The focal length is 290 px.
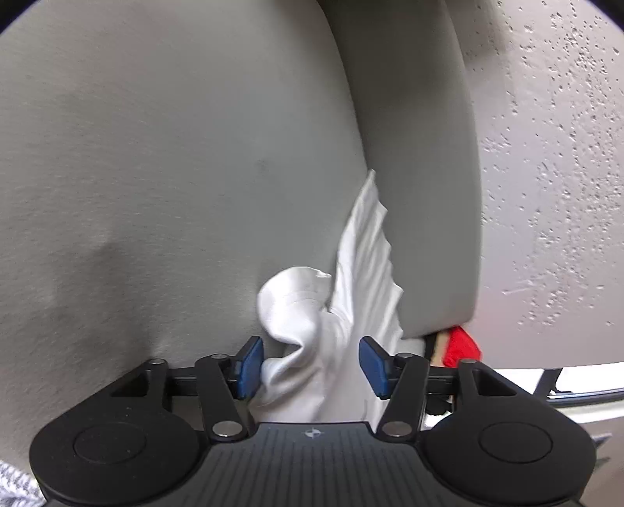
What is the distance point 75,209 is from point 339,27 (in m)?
0.528

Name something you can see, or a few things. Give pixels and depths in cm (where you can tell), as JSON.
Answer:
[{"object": "backrest", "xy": [421, 156], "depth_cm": 50.5}, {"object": "grey cushion", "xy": [156, 176], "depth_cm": 10.9}, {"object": "shirt", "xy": [312, 324]}]

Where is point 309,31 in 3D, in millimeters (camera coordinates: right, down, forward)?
(-7, -320, 282)

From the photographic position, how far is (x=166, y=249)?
0.381 feet

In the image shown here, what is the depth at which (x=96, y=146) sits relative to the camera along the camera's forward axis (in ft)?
0.256

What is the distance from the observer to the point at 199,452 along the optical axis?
0.051 m

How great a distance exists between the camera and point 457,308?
28.02 inches

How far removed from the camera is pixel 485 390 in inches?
3.16

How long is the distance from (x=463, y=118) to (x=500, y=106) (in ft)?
0.538

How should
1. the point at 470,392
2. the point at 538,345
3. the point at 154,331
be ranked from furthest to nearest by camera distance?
1. the point at 538,345
2. the point at 154,331
3. the point at 470,392

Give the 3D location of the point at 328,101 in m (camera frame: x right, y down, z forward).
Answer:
(0.017, -0.222, 0.324)

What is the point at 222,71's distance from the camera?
0.472ft

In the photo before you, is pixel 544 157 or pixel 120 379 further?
pixel 544 157

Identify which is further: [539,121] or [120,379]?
[539,121]

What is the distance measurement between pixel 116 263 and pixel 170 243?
0.030 meters

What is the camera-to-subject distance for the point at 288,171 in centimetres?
22.4

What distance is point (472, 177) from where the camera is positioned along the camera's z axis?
0.535 m

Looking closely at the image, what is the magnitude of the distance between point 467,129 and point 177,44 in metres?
0.562
